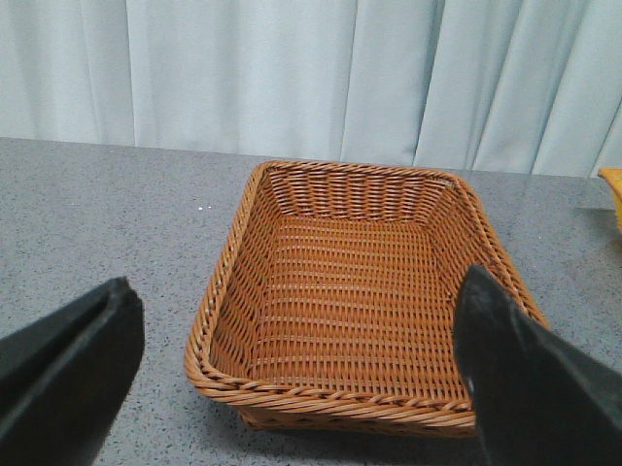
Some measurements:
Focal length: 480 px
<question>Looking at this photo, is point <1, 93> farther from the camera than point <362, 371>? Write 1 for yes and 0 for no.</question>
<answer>1</answer>
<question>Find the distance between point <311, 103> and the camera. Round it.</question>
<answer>28 in</answer>
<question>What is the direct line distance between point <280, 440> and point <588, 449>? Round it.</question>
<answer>11 in</answer>
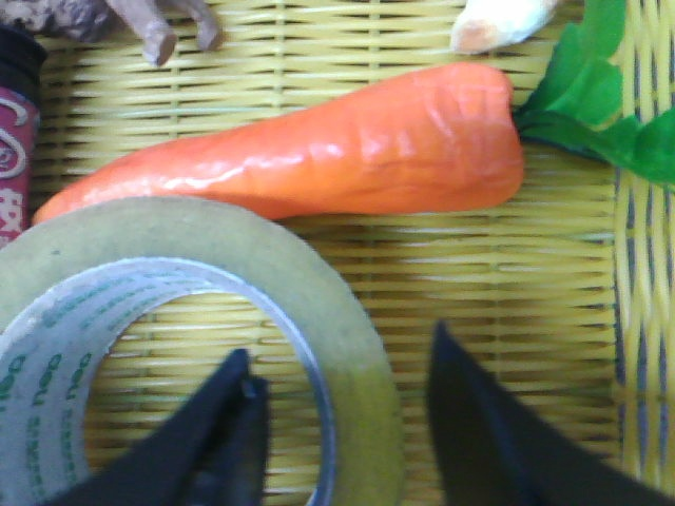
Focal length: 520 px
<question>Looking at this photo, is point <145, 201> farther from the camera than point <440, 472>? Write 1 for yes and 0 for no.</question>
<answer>1</answer>
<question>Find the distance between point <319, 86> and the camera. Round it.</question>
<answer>7 in</answer>
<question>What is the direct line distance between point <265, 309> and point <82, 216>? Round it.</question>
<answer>2 in</answer>
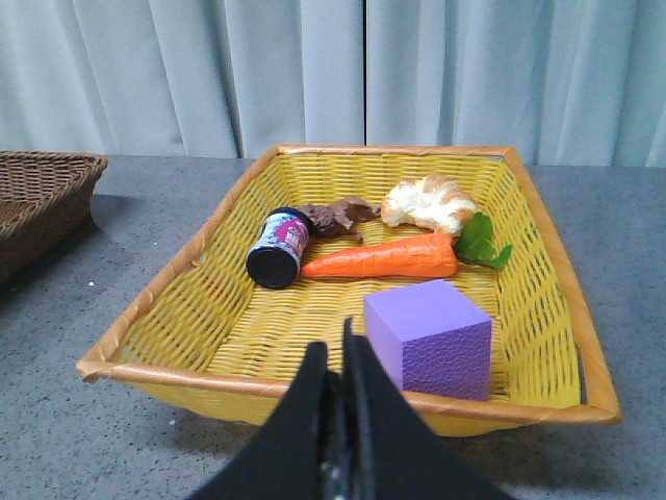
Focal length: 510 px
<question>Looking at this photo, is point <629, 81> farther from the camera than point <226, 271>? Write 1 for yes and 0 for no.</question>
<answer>1</answer>
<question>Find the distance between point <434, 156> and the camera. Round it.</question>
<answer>23 in</answer>
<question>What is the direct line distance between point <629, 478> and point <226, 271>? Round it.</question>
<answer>13 in</answer>
